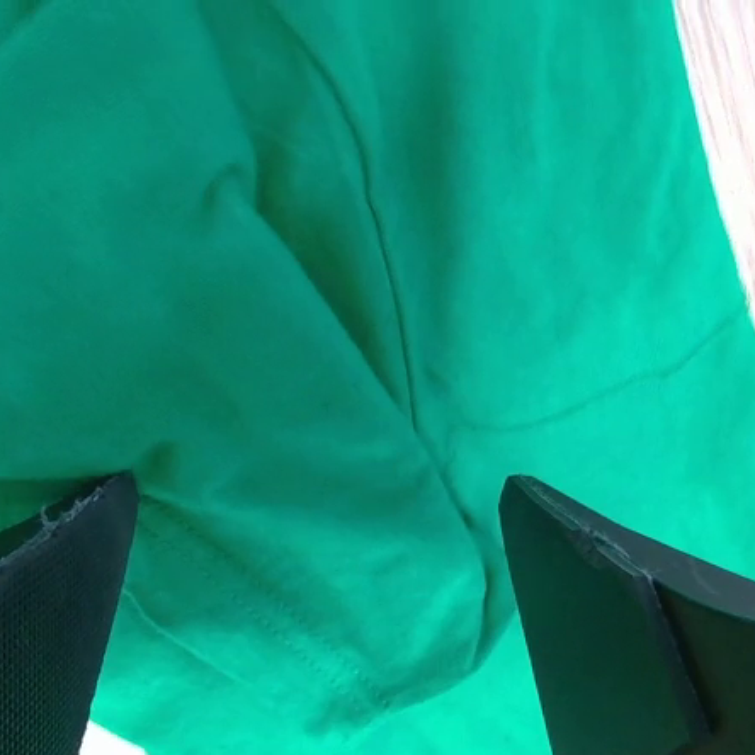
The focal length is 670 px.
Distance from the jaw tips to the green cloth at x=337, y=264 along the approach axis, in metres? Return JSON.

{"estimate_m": 0.036}

